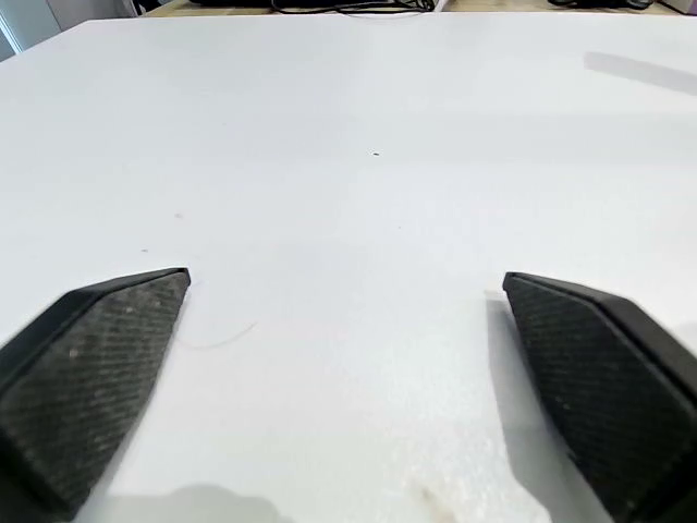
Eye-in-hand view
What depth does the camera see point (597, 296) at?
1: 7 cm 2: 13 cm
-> 1
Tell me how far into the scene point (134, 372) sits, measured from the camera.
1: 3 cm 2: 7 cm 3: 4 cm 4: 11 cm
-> 2
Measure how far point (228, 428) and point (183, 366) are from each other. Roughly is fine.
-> 2 cm
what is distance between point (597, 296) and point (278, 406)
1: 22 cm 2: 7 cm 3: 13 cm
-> 2
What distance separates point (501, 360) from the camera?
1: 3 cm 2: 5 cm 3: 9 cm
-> 3
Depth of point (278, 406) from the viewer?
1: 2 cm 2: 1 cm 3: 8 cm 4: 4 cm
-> 3
